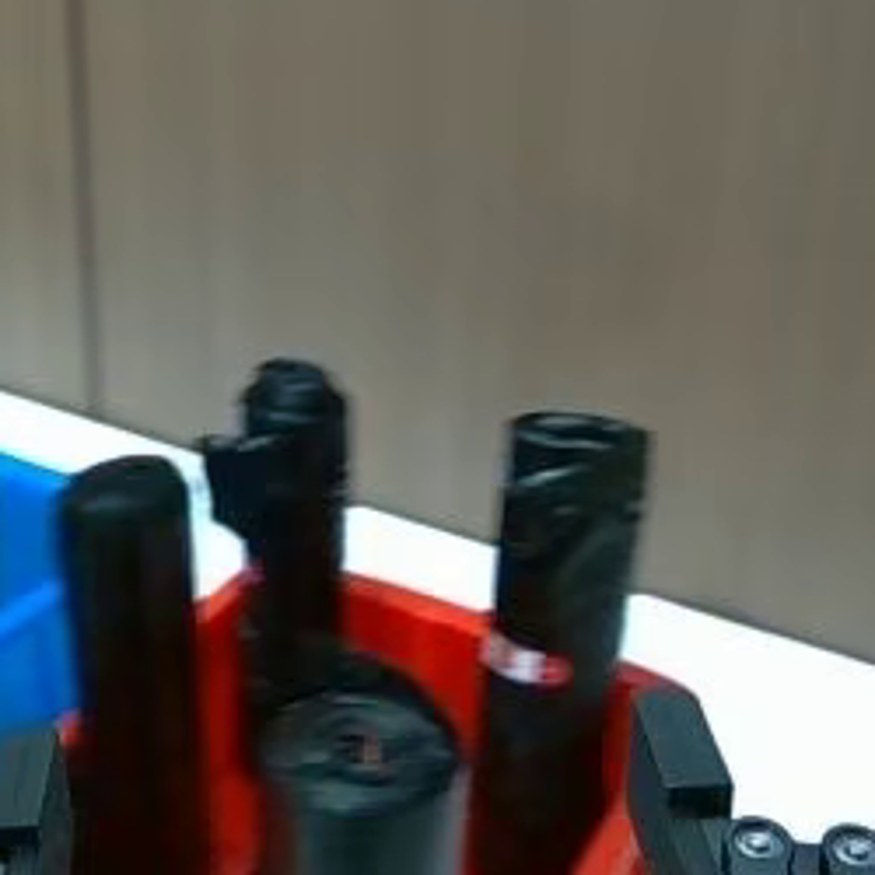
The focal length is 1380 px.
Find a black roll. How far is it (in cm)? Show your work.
Position in the image: (124, 516)
Edge pixels: (82, 711), (197, 703)
Span in the image = √((197 − 82)² + (711 − 703)²) = 115 px
Physical span ≈ 3.4 cm
Depth = focal length × physical span ÷ span in the image = 1380 × 3.4 ÷ 115 = 40.8 cm
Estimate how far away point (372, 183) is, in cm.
65.5
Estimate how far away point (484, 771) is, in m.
0.455
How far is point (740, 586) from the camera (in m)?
0.623
